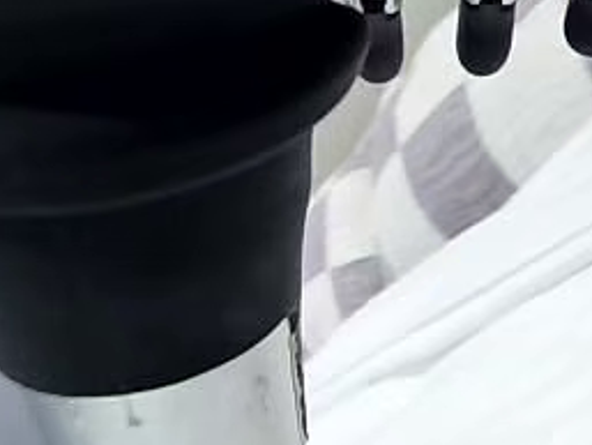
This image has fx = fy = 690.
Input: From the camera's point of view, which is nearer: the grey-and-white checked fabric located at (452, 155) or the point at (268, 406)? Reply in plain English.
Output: The point at (268, 406), by the look of it.
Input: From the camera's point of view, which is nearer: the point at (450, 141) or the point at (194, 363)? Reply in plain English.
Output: The point at (194, 363), by the look of it.
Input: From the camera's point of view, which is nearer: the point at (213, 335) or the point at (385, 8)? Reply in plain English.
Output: The point at (213, 335), by the look of it.
